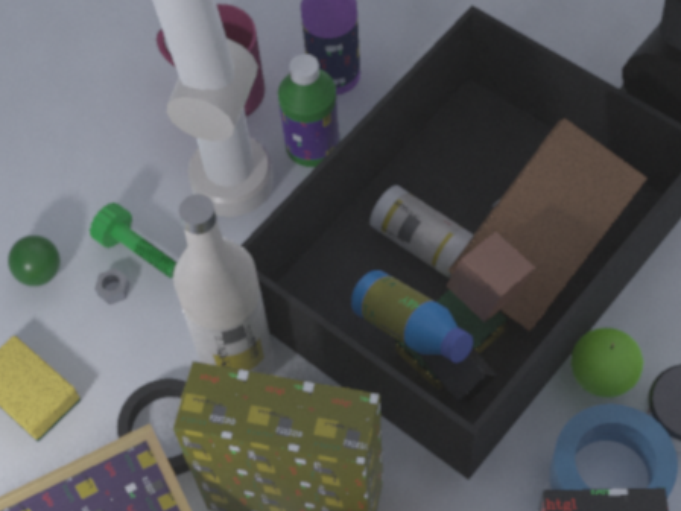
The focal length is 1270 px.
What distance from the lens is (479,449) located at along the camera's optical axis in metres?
1.202

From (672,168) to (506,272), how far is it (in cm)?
26.7

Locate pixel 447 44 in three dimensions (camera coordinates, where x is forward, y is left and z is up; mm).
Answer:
(1381, -115, 227)

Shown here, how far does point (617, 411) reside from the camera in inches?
48.29

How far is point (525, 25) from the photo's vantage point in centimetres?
152.7

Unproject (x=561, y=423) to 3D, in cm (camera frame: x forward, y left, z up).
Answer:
(127.4, -22.1, -16.8)

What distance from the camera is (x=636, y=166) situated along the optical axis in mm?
1394

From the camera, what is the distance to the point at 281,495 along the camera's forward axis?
3.775ft

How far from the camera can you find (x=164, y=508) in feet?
3.730

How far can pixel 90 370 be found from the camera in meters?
1.326

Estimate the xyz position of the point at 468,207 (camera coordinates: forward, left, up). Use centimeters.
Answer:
(140.1, -14.1, 5.2)

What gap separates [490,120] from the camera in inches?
57.35

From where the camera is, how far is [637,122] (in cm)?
133.5
